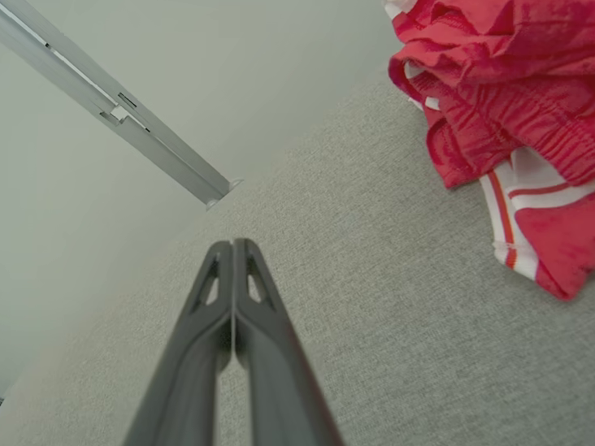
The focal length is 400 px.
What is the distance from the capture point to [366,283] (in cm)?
23.6

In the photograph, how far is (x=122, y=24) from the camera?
57.7cm

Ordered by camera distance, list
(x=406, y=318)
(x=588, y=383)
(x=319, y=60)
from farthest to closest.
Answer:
(x=319, y=60), (x=406, y=318), (x=588, y=383)

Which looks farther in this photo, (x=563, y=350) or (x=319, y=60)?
(x=319, y=60)

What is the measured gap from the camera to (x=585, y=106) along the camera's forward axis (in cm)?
16.7

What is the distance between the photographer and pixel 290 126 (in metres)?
0.720

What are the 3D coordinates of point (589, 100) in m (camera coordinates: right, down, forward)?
(0.106, -0.045, 0.166)

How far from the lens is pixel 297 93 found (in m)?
0.686

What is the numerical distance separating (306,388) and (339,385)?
156 mm

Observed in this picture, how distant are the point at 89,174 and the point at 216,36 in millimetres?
353

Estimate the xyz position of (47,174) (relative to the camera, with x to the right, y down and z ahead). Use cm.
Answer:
(-47.7, -9.4, 70.3)

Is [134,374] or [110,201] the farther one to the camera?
[110,201]

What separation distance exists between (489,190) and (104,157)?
66.8 centimetres

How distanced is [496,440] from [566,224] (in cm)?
8.6

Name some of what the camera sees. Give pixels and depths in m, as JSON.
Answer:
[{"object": "garment", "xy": [576, 74], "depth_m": 0.158}]

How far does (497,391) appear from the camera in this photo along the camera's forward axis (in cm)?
17.0

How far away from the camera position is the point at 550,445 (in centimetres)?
15.2

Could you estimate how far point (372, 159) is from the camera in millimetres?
301
